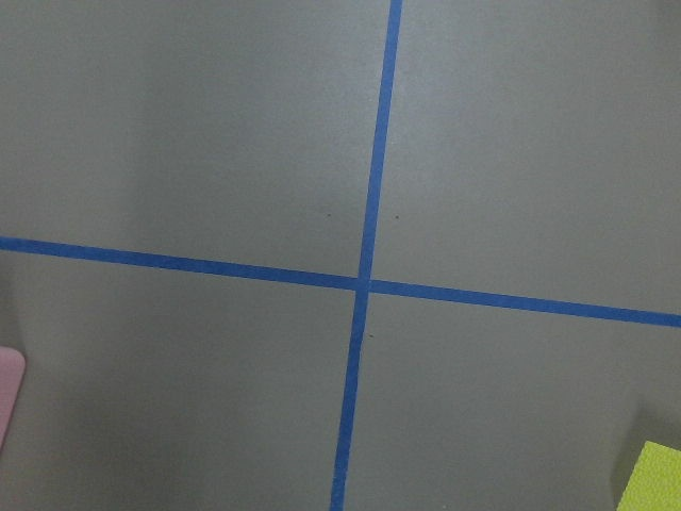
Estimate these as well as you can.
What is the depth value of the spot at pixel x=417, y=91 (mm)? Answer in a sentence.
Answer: From the viewpoint of this photo, the spot at pixel x=417, y=91 is 410 mm away.
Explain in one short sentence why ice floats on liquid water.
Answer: Ice floats because it is less dense than liquid water.
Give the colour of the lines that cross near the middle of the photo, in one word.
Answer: Blue
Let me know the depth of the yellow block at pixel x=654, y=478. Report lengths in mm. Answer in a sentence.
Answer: From the viewpoint of this photo, the yellow block at pixel x=654, y=478 is 364 mm away.
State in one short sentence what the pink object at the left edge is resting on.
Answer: The pink object is on a grey surface marked with lines.
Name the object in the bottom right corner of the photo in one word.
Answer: Block
